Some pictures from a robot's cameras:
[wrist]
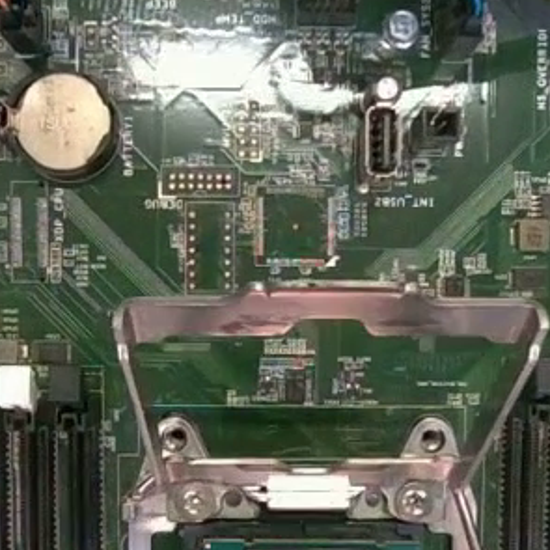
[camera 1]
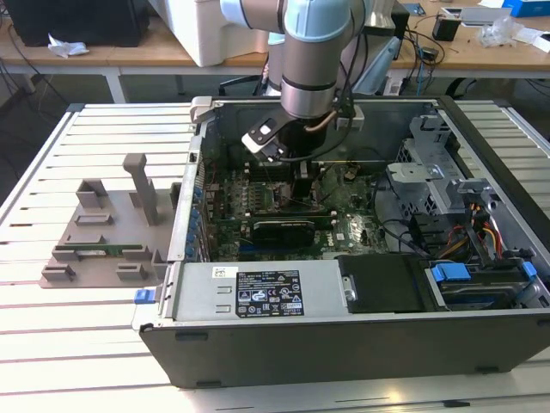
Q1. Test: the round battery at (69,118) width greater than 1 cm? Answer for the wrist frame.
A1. yes

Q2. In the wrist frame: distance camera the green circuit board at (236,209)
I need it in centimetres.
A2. 16.0 cm

